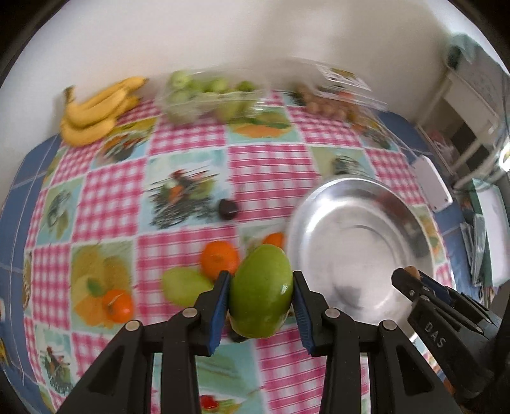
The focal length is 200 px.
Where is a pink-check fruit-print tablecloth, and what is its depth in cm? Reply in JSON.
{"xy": [268, 172], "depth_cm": 26.4}
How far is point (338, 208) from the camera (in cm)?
24.8
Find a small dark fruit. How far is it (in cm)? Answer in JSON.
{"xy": [227, 209], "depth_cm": 21.6}
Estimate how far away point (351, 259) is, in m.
0.225
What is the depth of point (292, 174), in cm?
26.8
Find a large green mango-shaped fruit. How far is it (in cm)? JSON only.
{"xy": [261, 291], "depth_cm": 9.5}
